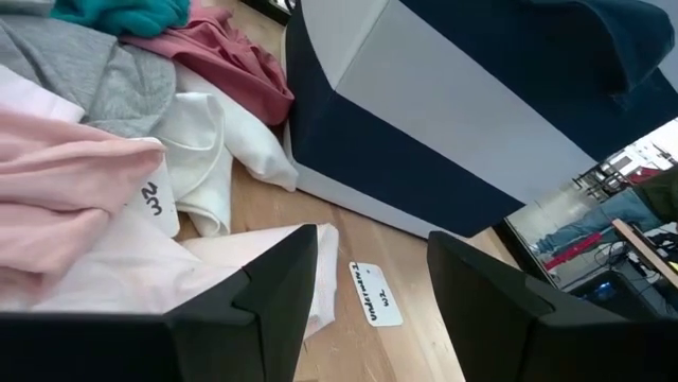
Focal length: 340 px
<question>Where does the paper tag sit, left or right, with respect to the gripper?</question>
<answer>right</answer>
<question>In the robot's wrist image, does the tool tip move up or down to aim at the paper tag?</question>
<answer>down</answer>
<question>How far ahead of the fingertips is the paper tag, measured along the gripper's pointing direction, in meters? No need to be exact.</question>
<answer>0.12 m</answer>
